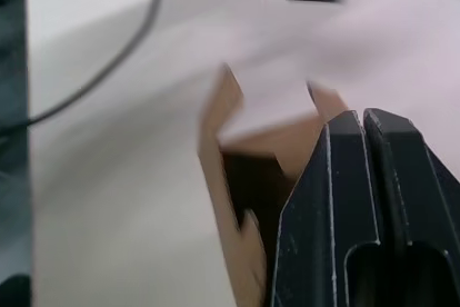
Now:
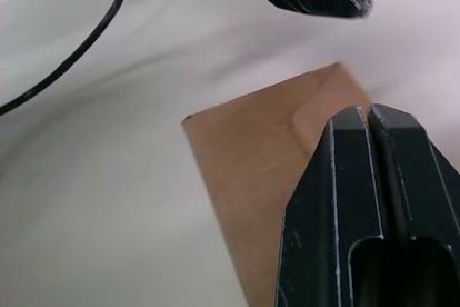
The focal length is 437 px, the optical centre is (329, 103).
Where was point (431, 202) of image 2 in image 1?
on the gripper
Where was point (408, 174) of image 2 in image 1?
on the gripper
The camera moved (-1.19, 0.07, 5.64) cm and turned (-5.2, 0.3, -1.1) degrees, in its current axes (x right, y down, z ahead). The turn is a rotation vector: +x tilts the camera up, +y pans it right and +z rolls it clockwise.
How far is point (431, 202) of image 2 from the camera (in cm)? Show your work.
Same point in image 1: it moves with the camera, so can't triangulate
Depth by eye ~ 6.5 cm
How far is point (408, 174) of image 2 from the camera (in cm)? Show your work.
Same point in image 1: it moves with the camera, so can't triangulate
Depth by eye ~ 6.9 cm
